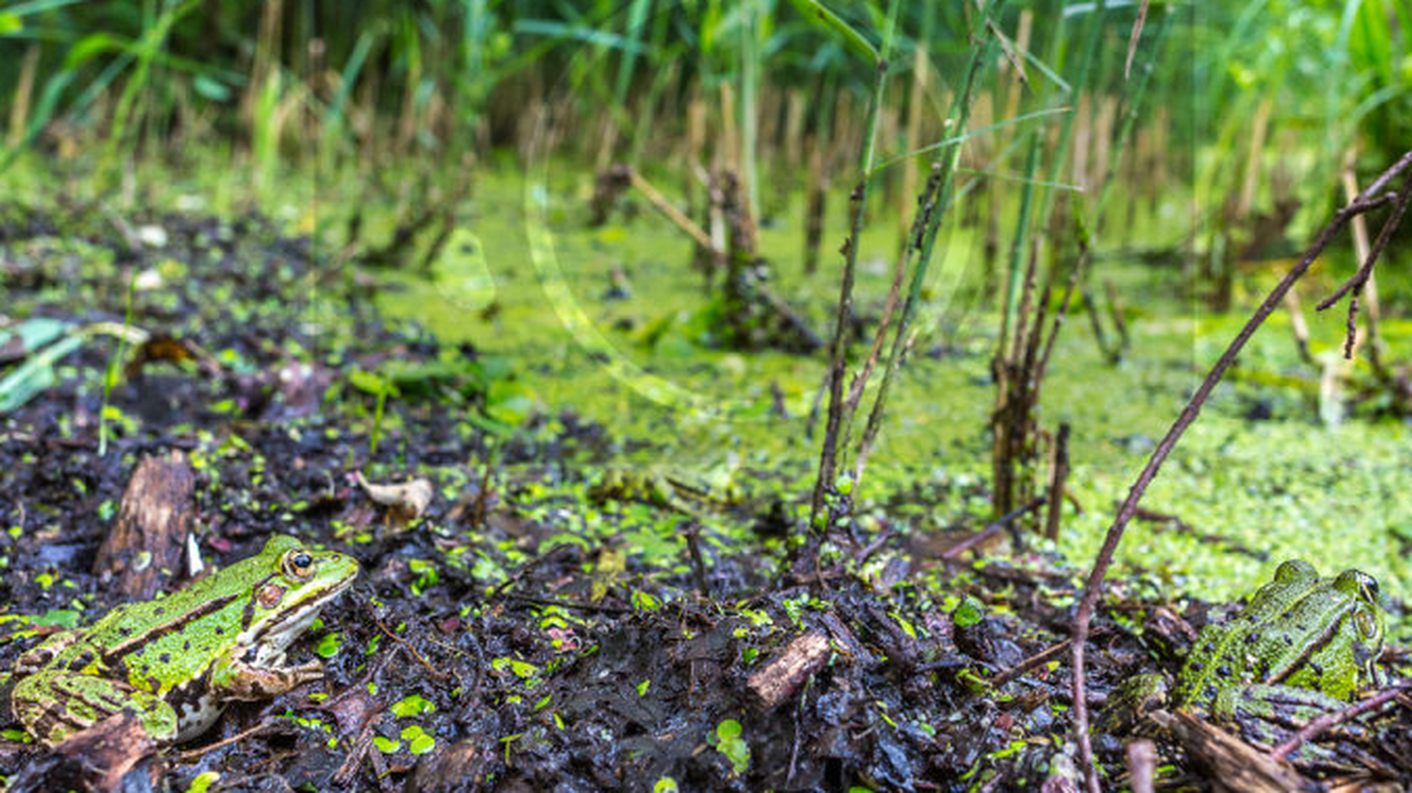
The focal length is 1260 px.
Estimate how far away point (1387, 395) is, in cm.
53.5
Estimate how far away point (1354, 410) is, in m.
0.54
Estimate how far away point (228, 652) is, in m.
0.29
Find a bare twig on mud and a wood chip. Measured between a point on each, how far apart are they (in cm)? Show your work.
Bare twig on mud: at (1195, 405), depth: about 24.5 cm
Wood chip: at (149, 529), depth: about 36.1 cm
Offset in the image plane: about 26.3 cm
Depth offset = 36.1 - 24.5 = 11.6 cm
Total distance = sqrt(offset in the image plane^2 + depth offset^2) = sqrt(26.3^2 + 11.6^2) = 28.7 cm
